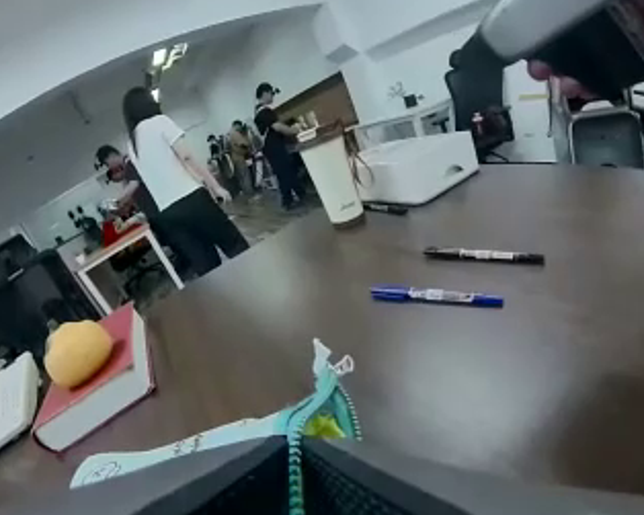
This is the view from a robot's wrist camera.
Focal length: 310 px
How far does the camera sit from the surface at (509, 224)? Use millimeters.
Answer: It's about 392 millimeters away.
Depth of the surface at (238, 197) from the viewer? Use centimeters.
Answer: About 558.7 centimeters.
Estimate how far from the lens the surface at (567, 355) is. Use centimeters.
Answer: Maybe 19.4 centimeters.
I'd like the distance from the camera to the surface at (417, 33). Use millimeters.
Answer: Somewhere near 2605 millimeters.
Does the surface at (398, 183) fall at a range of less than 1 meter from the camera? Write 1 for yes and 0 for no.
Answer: 1
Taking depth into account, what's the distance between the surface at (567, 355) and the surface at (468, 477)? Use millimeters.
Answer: Somewhere around 196 millimeters.
